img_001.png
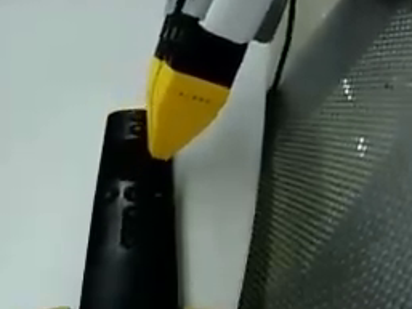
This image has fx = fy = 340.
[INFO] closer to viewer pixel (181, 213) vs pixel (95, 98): pixel (181, 213)
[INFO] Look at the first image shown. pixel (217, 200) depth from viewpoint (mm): 178
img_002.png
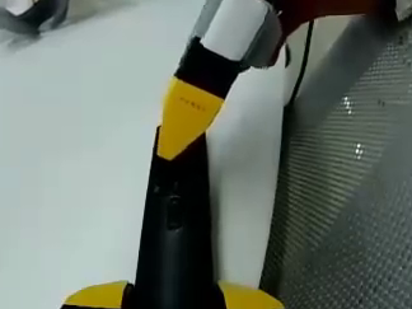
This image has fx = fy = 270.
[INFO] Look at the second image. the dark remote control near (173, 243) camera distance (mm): 129
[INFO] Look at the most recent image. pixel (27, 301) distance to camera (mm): 107
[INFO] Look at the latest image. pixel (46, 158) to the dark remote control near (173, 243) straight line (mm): 131
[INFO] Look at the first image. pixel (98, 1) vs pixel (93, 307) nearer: pixel (93, 307)
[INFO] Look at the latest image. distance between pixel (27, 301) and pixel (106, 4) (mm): 696
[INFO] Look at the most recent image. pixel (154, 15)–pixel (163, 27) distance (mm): 90
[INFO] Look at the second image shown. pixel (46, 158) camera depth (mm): 187
